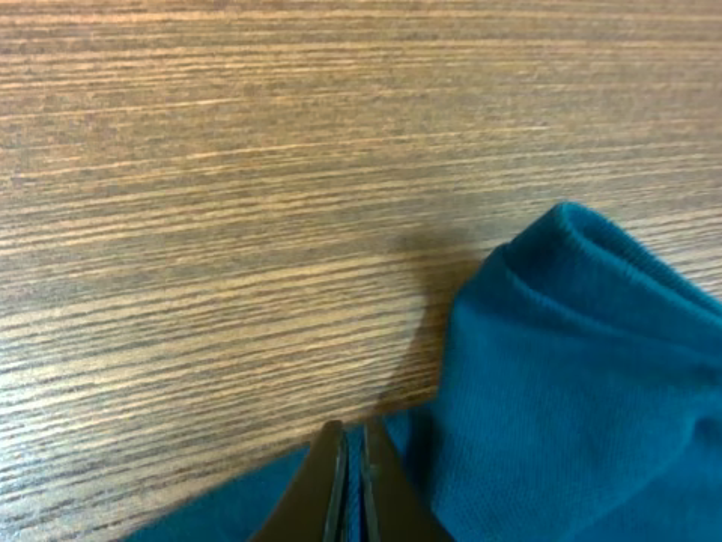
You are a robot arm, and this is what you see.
Along the camera's viewing axis, pixel (629,220) is 153 mm out.
Along the camera's viewing axis, pixel (21,291) is 108 mm out.
Along the camera's viewing axis, pixel (262,267) is 122 mm out.
Along the camera's viewing axis, pixel (421,71) is 147 mm out.
